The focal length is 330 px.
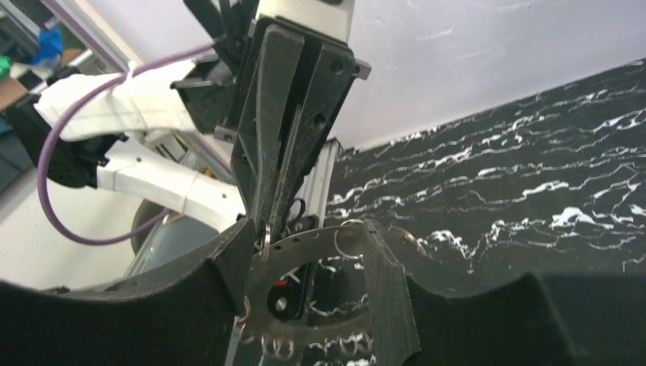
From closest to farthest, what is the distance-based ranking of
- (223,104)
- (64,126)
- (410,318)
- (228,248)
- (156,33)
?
(410,318) → (228,248) → (223,104) → (64,126) → (156,33)

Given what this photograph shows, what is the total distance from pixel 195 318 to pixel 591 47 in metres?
0.71

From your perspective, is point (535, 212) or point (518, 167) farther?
point (518, 167)

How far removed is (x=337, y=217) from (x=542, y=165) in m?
0.32

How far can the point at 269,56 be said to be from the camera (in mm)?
184

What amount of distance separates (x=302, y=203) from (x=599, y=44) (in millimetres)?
558

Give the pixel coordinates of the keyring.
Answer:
[304, 242]

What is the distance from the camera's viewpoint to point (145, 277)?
3.20 inches

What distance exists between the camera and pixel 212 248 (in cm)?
10.2

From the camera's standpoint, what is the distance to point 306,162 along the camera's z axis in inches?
7.97

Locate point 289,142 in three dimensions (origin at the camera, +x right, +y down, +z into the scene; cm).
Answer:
(-2.0, -2.6, 19.6)

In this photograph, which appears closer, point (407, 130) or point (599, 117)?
point (599, 117)

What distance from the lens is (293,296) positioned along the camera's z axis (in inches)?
20.24

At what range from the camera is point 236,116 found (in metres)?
0.23

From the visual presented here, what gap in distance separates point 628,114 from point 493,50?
223 mm

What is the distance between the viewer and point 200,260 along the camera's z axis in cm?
9.2

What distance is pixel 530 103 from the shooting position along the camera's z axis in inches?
21.30

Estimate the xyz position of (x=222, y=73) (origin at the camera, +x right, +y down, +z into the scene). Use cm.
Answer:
(-9.1, -10.1, 29.5)
